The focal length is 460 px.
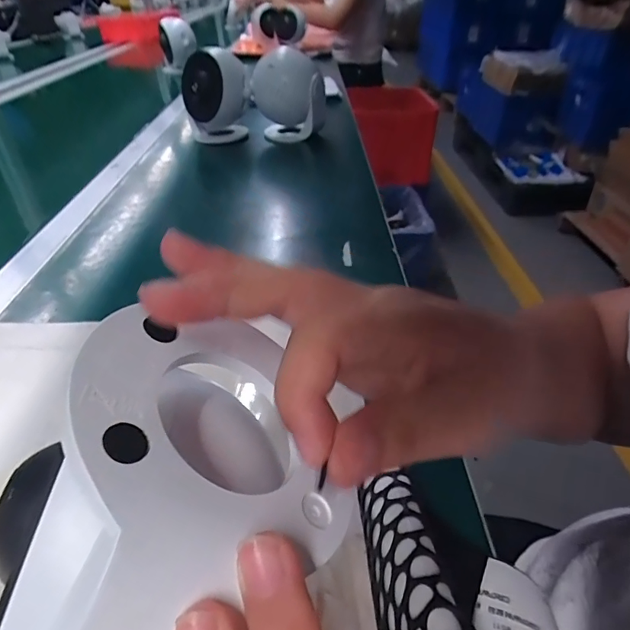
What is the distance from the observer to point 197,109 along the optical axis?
0.72 metres

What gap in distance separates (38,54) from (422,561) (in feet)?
7.00

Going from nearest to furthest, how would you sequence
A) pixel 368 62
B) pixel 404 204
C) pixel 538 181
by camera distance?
1. pixel 404 204
2. pixel 368 62
3. pixel 538 181

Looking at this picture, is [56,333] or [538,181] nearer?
[56,333]

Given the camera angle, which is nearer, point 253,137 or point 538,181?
point 253,137

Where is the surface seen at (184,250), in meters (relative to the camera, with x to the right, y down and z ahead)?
(-0.042, -0.021, 0.147)

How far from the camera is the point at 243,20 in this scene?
2.00 m

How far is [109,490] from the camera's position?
10.1 cm

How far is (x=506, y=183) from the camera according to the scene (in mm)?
2344

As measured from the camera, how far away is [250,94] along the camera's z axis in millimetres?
724

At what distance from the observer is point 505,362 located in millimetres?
152

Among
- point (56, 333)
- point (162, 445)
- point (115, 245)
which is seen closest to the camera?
point (162, 445)

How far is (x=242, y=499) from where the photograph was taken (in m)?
0.12

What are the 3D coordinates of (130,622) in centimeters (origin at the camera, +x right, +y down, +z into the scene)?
(-4.0, 6.7, 10.0)

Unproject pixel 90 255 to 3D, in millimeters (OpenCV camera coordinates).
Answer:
(-227, -60, 467)

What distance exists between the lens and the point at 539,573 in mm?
326

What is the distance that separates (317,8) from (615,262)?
1584mm

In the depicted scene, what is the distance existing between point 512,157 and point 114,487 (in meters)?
2.79

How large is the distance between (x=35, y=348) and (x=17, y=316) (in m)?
0.06

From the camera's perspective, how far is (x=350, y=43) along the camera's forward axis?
1856 millimetres

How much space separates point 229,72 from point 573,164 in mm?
2136

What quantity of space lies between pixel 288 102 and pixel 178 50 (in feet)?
2.27
